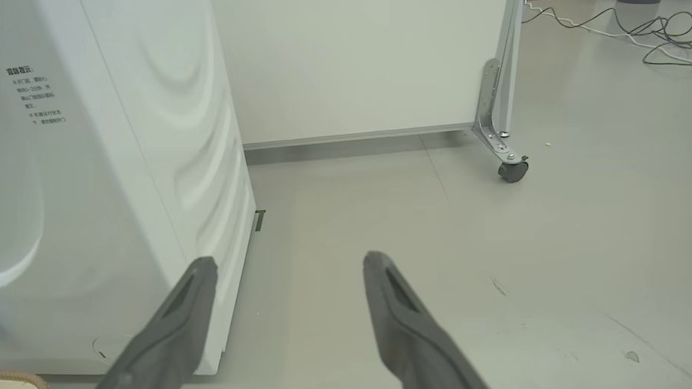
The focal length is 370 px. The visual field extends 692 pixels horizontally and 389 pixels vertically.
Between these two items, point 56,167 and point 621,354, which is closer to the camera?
point 56,167

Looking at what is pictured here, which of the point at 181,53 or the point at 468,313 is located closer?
the point at 181,53

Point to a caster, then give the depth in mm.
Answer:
[511,171], 925 mm

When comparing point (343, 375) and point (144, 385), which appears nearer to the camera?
point (144, 385)

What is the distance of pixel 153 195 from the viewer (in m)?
0.36

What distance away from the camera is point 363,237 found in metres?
0.80

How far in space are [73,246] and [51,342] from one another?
0.22 meters

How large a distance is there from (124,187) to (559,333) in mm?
638

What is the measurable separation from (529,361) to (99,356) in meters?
0.62

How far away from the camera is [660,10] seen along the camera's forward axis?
2.32 metres

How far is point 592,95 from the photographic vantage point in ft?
4.36

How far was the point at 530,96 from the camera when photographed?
135.4 cm

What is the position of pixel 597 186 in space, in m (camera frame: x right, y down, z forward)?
(0.562, -0.016, 0.922)

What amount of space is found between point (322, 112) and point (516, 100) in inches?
28.12

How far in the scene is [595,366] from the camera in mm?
559

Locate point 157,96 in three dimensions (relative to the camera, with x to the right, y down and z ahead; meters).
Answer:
(-0.203, -0.106, 0.385)

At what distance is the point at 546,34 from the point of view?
192.7 cm

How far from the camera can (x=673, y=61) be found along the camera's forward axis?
1571 millimetres
